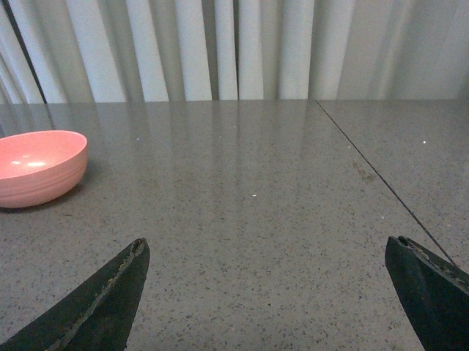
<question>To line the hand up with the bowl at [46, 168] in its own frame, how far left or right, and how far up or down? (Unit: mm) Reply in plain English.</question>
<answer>Go 201 mm left and 69 mm down.</answer>
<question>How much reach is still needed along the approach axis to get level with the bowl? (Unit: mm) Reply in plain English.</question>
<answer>Looks like 184 mm.</answer>
